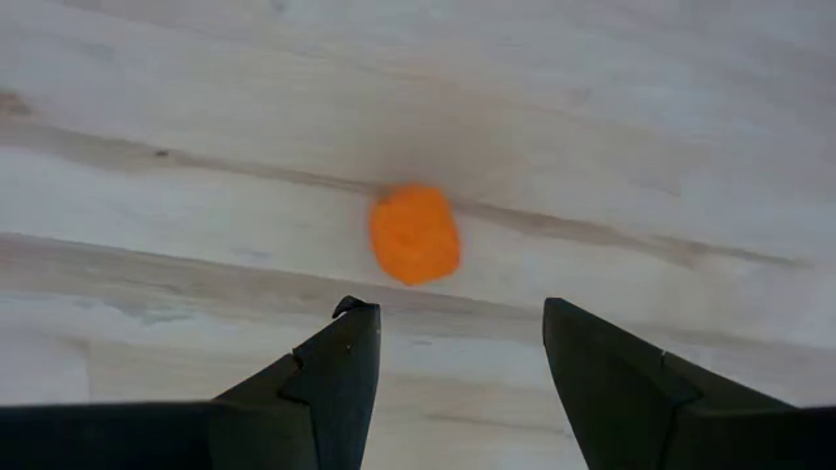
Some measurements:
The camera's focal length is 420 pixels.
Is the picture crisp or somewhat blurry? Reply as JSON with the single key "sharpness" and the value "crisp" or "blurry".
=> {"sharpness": "blurry"}
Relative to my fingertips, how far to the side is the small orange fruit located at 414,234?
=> About 13 millimetres left.
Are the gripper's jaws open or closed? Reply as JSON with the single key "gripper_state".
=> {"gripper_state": "open"}
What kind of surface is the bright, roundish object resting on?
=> A pale wood-grain surface
